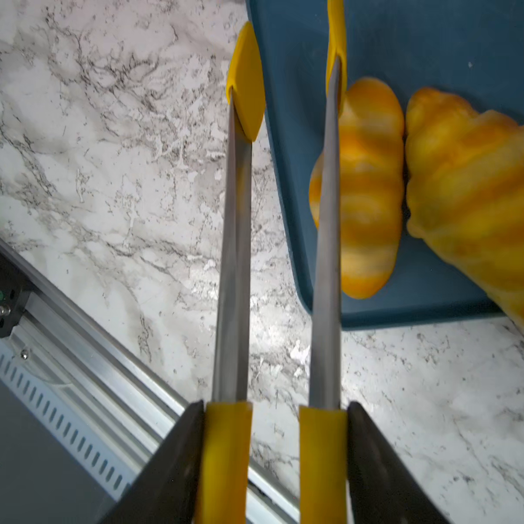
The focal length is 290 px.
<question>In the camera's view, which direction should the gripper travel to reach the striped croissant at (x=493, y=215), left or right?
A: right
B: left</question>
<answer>A</answer>
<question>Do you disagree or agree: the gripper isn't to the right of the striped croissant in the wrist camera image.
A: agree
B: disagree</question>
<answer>A</answer>
